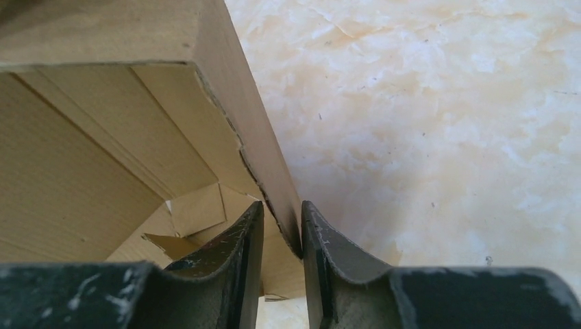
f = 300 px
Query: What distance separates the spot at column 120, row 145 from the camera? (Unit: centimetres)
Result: About 17.4 centimetres from the camera.
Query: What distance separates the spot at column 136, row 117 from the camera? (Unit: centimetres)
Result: About 16.3 centimetres from the camera.
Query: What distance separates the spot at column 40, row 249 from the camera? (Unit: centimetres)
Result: About 16.0 centimetres from the camera.
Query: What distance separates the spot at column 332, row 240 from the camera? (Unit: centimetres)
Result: About 9.4 centimetres from the camera.
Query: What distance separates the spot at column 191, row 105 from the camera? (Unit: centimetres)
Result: About 15.9 centimetres from the camera.
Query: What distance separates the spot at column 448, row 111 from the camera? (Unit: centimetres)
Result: About 22.0 centimetres from the camera.
